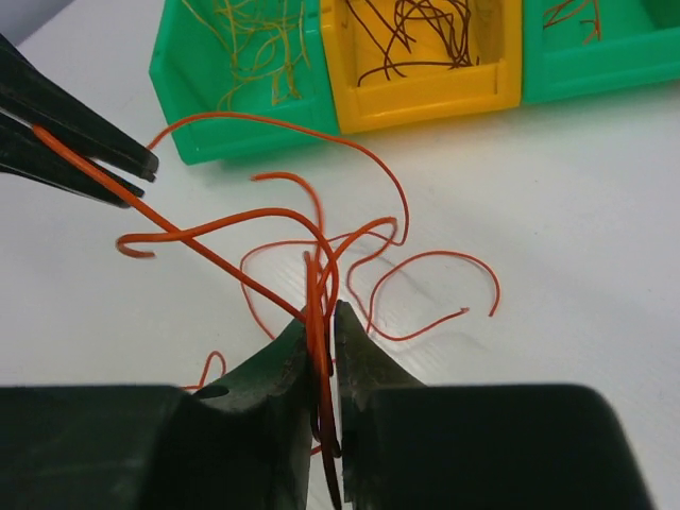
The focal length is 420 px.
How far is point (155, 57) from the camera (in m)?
0.284
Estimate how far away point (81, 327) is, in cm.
30.2
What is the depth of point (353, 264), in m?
0.278
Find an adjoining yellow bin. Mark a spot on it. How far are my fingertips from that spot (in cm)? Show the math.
Where the fingertips would meet: pixel (327, 312), depth ~ 14.9 cm
Adjoining yellow bin: pixel (423, 36), depth ~ 34.0 cm
Ahead = object depth - fingertip depth = 34.0 - 14.9 = 19.1 cm
Right of the fingertips ~ 7.1 cm
Down from the fingertips ~ -20.0 cm
Distance = sqrt(ahead**2 + right**2 + down**2) = sqrt(19.1**2 + 7.1**2 + (-20.0)**2) = 28.6 cm
